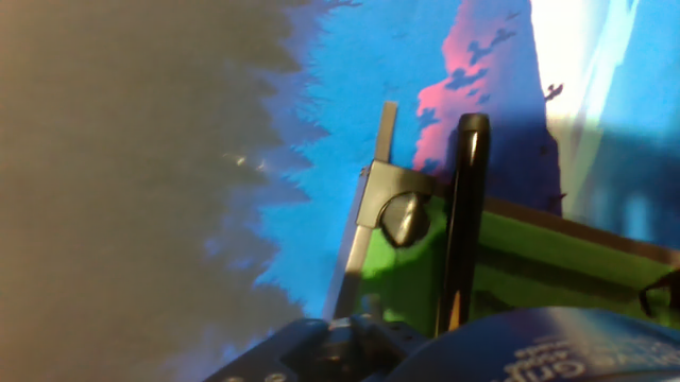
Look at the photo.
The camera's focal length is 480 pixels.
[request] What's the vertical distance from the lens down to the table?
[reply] 346 millimetres
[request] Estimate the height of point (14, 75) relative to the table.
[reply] 0 millimetres
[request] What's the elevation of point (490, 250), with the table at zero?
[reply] 58 millimetres
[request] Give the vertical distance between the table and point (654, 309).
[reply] 51 millimetres
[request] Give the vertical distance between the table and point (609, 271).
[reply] 72 millimetres
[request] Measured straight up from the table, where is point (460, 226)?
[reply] 86 millimetres
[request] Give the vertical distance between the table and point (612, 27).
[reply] 0 millimetres
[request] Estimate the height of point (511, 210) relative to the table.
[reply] 72 millimetres
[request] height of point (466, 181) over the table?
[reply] 89 millimetres
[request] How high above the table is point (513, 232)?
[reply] 74 millimetres
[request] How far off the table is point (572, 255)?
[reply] 73 millimetres
